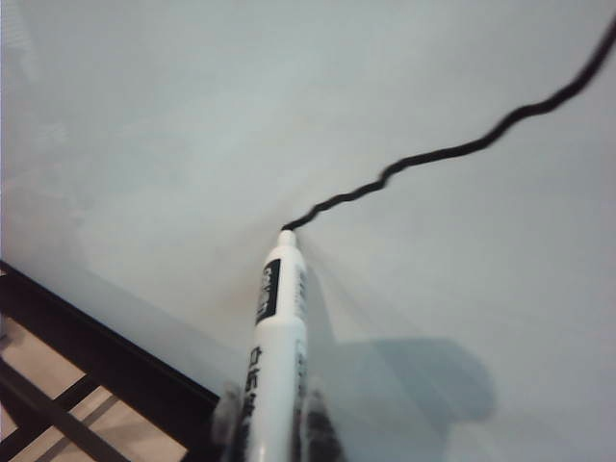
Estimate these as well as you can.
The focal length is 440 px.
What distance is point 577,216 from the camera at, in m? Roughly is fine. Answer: 0.11 m.
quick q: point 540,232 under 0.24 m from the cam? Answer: Yes.
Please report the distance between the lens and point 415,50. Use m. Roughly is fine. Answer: 0.12 m.
